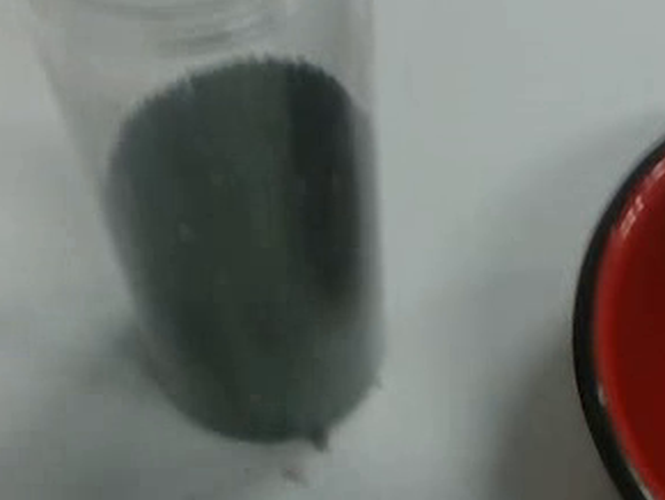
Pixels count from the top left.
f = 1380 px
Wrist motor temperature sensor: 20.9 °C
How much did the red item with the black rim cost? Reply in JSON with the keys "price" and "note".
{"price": null, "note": "The photo can't show what it cost."}
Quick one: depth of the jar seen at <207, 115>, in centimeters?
approximately 24.9 cm
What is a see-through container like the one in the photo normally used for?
It is normally used for holding or storing things while letting you see what's inside.
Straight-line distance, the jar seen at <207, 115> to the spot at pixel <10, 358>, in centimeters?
approximately 15.8 cm
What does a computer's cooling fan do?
It moves air through the computer to carry heat away from its parts.
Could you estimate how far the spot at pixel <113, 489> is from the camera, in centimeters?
approximately 36.0 cm
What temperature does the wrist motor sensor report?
The wrist motor sensor reports 20.9 °C.
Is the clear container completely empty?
No, it isn't.
